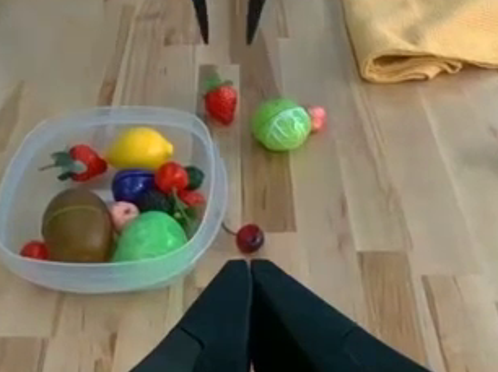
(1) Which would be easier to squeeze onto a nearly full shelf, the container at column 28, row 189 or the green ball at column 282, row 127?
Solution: the green ball
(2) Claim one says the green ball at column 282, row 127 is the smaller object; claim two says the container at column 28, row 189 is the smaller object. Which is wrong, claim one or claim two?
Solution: claim two
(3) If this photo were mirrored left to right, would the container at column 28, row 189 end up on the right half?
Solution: yes
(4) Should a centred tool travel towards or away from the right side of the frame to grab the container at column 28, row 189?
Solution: away from
